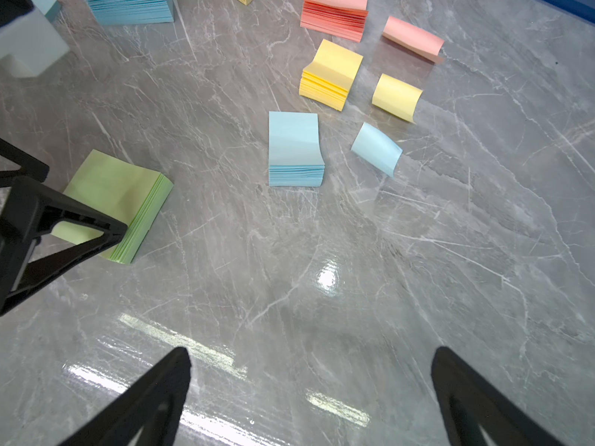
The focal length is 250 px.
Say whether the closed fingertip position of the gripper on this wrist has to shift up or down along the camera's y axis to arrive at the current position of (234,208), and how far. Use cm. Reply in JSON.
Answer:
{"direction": "up", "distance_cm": 6.2}

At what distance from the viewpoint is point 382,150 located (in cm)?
26.4

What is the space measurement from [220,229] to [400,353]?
0.196 metres

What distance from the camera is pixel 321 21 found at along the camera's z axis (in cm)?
29.7

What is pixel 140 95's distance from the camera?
26.6 centimetres

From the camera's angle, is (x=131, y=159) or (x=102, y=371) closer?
(x=102, y=371)

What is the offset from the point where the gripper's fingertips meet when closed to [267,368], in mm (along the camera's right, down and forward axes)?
(-30, 66, 119)

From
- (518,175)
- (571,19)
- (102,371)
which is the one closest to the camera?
(102,371)

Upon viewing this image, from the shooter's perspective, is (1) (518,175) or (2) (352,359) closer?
(2) (352,359)

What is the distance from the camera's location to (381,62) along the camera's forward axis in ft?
0.986

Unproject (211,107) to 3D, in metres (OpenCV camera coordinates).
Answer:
(-0.091, -0.114, 0.269)

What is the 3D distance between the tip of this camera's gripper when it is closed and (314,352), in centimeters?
13.7

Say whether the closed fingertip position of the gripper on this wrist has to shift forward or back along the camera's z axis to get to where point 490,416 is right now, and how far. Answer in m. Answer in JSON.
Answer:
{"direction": "back", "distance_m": 0.032}

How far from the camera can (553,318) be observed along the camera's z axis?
240 millimetres

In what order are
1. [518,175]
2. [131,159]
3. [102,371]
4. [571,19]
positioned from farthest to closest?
[571,19] → [518,175] → [131,159] → [102,371]

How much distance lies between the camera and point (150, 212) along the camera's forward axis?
0.757 ft

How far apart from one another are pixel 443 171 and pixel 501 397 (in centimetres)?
25.1

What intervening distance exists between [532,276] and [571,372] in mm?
87

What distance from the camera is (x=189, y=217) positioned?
0.790 ft

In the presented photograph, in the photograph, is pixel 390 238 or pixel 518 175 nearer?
pixel 390 238

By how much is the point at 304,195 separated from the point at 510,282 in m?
0.228

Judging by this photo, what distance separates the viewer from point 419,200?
0.854 ft

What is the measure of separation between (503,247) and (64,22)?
1.716ft

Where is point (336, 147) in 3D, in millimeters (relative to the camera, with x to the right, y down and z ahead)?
(43, -77, 269)

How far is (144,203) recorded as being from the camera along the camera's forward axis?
0.226 meters

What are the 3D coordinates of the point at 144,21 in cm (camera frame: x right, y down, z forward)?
(-17.0, -21.1, 28.5)

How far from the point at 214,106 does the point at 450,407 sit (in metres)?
0.291
